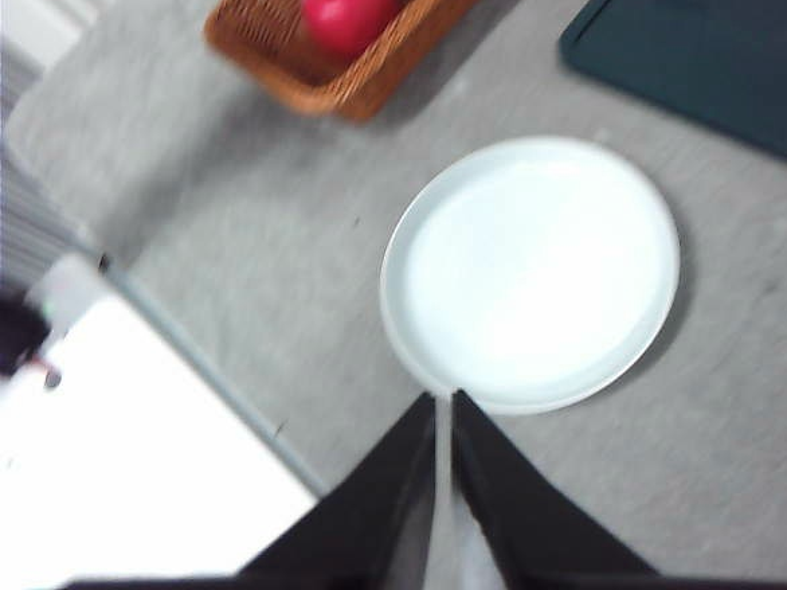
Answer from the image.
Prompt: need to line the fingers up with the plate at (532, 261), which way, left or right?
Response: Pretty sure it's right.

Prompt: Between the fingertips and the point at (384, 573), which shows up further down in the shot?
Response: In the shot, the point at (384, 573) appears further down.

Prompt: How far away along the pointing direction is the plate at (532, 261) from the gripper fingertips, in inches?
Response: About 10 inches.

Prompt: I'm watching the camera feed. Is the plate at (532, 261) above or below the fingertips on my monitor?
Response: In the picture, the plate at (532, 261) is above the fingertips.

